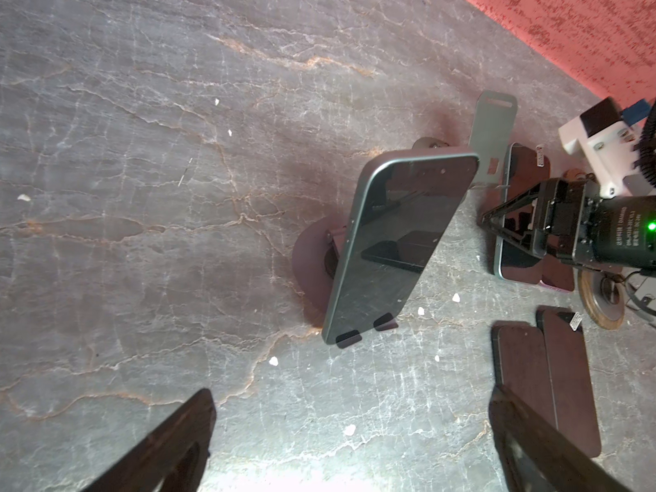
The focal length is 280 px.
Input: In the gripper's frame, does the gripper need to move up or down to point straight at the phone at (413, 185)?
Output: Up.
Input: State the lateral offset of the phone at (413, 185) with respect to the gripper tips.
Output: 0.030 m right.
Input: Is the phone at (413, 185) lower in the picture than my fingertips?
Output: No.
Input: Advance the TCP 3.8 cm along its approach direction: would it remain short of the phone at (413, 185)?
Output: Yes.
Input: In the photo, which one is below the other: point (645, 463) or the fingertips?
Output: Point (645, 463).
